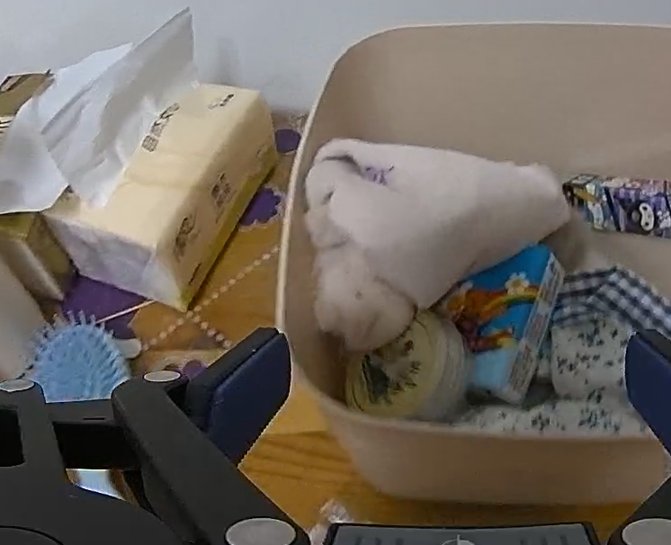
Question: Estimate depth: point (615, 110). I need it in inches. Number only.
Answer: 13

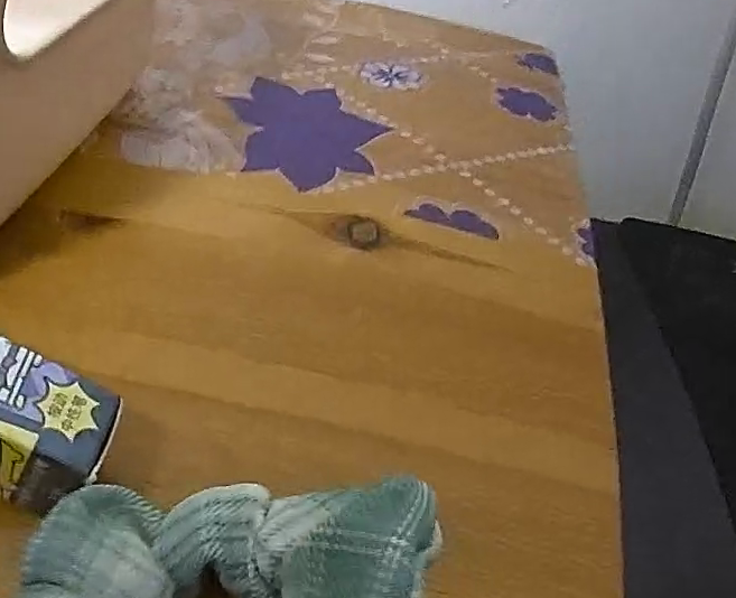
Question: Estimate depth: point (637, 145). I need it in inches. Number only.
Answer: 18

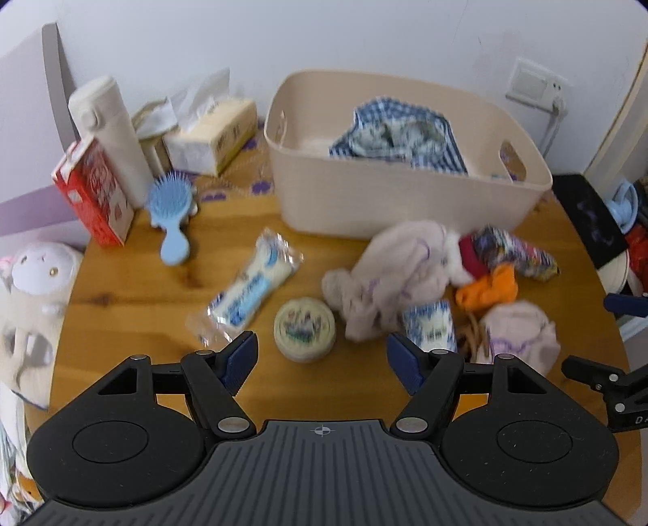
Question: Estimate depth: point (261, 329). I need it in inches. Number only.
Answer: 11

